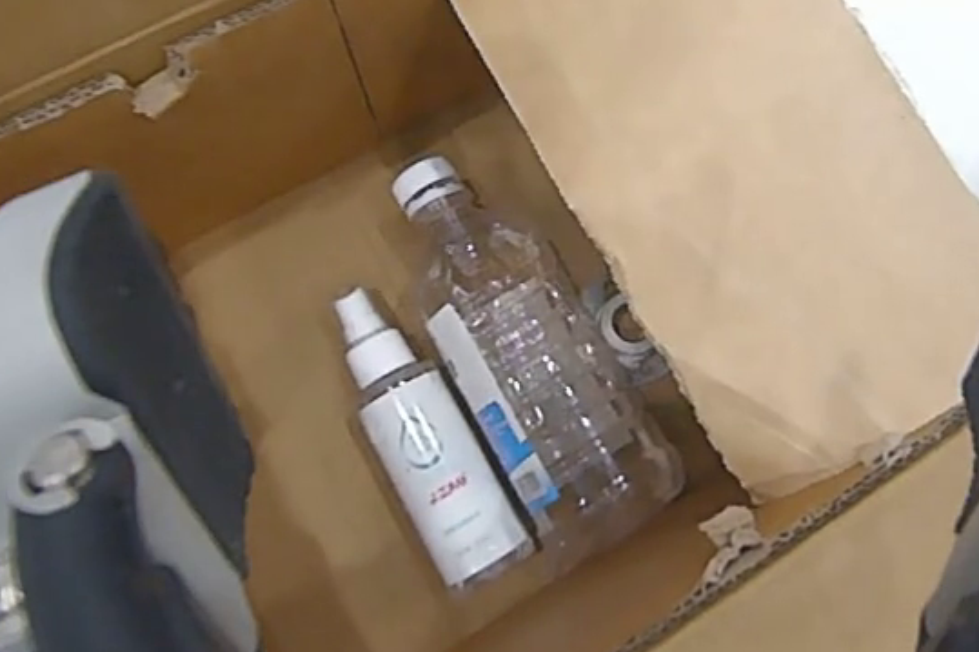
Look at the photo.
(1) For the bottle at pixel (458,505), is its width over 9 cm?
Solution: No.
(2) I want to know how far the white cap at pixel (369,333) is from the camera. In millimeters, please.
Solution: 376 mm.
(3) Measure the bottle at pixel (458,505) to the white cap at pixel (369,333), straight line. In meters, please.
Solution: 0.083 m.
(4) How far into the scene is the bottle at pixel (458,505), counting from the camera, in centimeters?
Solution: 34.6 cm.
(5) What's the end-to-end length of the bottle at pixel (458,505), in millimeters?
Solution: 132 mm.
